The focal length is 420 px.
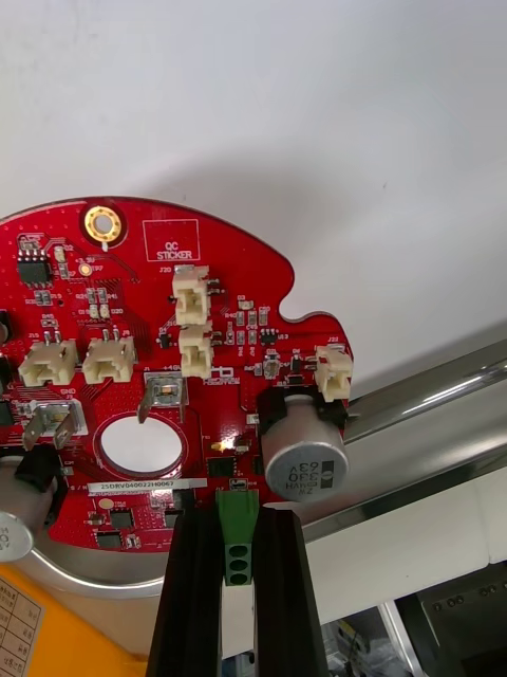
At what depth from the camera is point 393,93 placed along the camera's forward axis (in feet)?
0.351

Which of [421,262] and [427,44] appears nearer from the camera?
[427,44]

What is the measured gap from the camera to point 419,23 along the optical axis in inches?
3.94

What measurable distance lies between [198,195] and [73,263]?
4.2cm

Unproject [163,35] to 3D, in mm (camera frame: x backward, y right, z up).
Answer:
(-96, -19, 68)

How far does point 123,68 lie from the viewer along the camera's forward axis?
9.8 cm

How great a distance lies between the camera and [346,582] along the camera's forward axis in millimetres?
226

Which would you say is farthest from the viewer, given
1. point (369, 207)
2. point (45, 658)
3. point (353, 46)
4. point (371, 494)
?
point (45, 658)

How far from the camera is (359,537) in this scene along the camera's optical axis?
0.206 m

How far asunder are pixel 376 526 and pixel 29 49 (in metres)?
0.226

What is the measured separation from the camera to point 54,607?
0.200m

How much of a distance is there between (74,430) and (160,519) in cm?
3.9

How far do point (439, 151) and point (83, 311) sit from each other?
4.11 inches

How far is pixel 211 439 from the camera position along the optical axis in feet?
0.364

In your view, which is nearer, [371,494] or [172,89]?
[172,89]

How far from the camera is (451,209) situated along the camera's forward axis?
124mm

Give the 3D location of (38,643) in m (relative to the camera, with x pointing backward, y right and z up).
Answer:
(-0.183, -0.091, -0.141)

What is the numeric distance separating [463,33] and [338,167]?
4.2cm

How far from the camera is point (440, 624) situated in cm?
43.0

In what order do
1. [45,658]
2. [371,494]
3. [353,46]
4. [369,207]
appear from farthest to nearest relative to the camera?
[45,658] > [371,494] > [369,207] > [353,46]

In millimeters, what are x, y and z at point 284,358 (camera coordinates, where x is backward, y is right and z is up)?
(-102, 10, -7)

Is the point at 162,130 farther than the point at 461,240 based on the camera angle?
No

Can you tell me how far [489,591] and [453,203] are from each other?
1.567 ft
